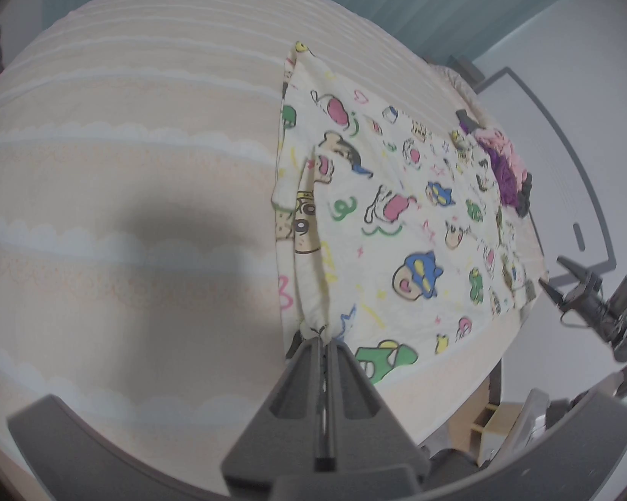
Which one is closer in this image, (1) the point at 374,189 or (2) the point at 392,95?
(1) the point at 374,189

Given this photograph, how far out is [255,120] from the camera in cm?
13.1

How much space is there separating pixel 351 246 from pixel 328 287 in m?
0.03

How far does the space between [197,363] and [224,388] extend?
0.02 meters

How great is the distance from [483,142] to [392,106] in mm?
487

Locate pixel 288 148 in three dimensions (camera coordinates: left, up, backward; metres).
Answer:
(0.019, 0.074, -0.132)

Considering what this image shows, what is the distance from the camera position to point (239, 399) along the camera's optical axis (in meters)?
0.08

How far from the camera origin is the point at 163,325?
78 mm

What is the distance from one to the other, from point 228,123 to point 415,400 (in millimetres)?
252

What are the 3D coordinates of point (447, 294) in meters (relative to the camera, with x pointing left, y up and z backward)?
(-0.117, -0.040, -0.149)

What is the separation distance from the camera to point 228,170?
113 mm

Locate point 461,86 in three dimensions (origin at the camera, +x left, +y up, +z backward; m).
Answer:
(-0.873, 0.969, -0.746)

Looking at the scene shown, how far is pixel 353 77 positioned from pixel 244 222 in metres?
0.29

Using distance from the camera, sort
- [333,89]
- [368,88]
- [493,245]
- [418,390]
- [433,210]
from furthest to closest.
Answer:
[493,245] > [368,88] > [433,210] > [333,89] > [418,390]

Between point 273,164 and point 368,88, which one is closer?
point 273,164

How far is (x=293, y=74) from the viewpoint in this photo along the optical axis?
158 mm

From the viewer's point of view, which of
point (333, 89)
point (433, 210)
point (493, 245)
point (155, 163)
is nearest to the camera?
point (155, 163)

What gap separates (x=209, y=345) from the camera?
0.09 meters

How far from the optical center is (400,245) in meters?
0.14

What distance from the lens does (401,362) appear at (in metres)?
0.11

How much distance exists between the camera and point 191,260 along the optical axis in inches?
3.63

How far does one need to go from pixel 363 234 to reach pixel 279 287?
61mm

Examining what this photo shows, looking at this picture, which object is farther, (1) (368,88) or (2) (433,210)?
(1) (368,88)
